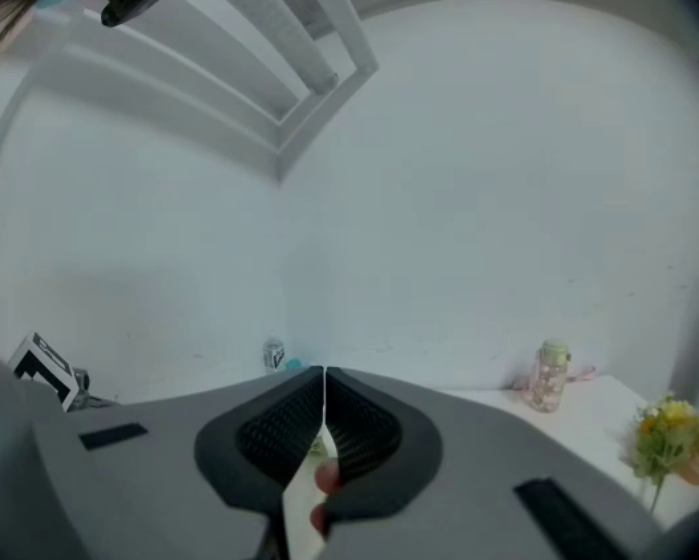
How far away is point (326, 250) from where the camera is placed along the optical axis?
730 millimetres

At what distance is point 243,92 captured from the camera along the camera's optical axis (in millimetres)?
596

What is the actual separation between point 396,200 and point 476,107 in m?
0.451

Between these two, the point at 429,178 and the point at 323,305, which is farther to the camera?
the point at 323,305

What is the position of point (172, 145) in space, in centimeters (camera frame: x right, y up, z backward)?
(-50.3, 38.7, -37.9)

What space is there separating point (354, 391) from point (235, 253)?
66.2 cm

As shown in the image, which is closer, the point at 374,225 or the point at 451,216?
the point at 451,216

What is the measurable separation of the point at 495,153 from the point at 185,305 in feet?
3.322

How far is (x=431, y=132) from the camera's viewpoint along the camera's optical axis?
56.6cm

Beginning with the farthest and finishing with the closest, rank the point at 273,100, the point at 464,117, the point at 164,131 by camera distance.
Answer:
the point at 273,100 → the point at 464,117 → the point at 164,131

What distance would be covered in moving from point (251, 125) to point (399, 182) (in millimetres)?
670

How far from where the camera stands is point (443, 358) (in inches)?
23.22

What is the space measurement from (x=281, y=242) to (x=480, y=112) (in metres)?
0.900

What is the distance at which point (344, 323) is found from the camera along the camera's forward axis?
71.2cm

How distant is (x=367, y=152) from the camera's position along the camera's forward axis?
0.654 m

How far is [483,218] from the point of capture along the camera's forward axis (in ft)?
1.743

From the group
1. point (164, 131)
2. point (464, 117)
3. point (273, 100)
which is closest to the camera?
point (164, 131)

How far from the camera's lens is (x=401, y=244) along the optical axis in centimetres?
62.8

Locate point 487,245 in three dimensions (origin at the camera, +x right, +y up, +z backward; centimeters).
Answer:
(40.5, 9.7, -53.2)

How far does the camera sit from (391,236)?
0.640m

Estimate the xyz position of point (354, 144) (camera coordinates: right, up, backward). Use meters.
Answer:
(0.026, 0.511, -0.672)

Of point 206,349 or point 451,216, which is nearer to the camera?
point 206,349

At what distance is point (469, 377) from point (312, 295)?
1.987 feet
